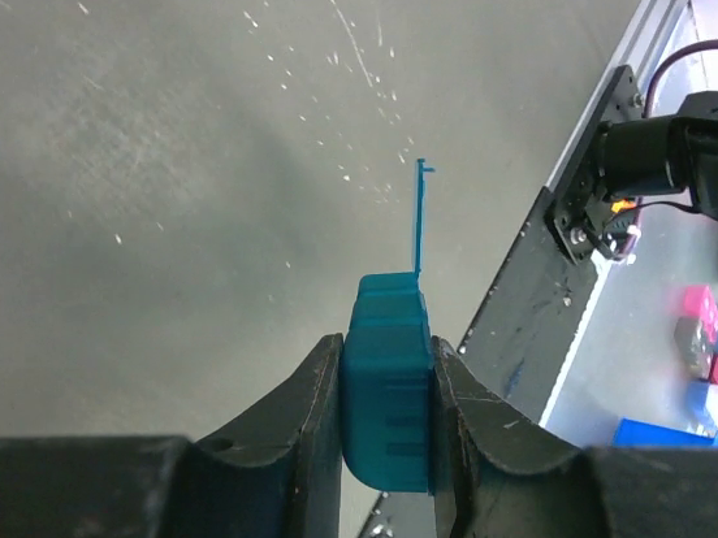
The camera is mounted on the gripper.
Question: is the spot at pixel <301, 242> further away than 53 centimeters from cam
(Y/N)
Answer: N

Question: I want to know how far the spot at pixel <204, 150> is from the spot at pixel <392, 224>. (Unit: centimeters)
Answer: Around 10.9 centimeters

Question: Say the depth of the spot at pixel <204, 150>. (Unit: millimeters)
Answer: Around 208 millimeters

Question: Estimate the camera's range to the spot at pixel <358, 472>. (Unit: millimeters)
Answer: Around 123 millimeters

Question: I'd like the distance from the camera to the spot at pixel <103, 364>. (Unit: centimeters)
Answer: Around 18.6 centimeters

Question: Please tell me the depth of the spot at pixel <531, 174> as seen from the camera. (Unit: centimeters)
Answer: Around 37.0 centimeters

